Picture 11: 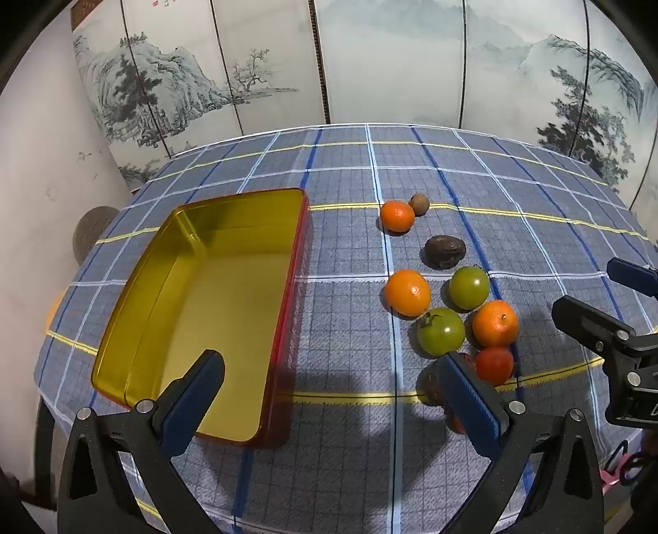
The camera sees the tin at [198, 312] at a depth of 22.6 cm.
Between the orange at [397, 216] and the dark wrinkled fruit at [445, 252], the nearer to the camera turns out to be the dark wrinkled fruit.
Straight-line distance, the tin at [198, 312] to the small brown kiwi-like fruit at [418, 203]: 26.4 cm.
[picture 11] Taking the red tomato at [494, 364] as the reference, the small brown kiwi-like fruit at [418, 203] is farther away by 12.7 cm.
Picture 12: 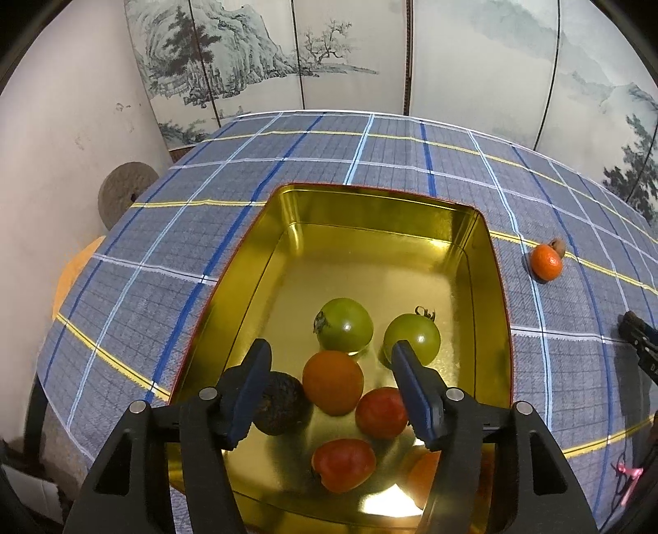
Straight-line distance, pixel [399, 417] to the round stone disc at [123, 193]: 158.3 cm.
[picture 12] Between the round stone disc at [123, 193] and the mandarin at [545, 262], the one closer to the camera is the mandarin.
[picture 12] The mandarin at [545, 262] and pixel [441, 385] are 19.2 cm apart.
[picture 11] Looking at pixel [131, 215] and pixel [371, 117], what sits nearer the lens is pixel [131, 215].
